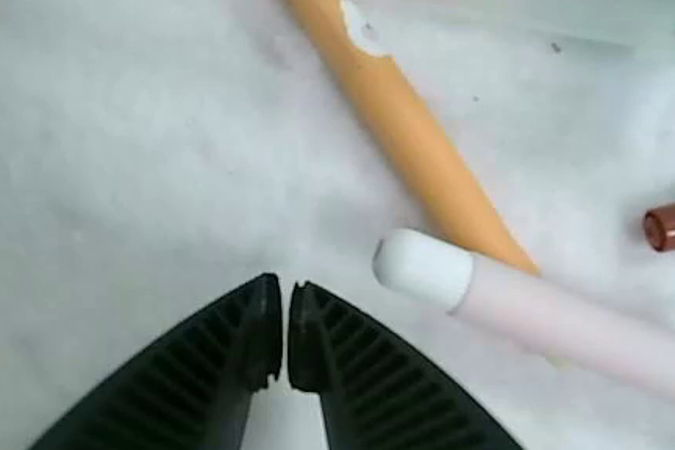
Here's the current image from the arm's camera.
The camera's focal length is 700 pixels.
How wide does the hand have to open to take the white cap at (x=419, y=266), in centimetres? 1.2 centimetres
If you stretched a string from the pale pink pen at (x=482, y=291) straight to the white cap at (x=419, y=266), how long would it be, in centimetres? 1.4 centimetres
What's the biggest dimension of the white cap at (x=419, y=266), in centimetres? 2.0 centimetres
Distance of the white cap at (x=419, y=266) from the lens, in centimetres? 14.0 centimetres
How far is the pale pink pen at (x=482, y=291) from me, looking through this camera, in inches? 5.6 inches
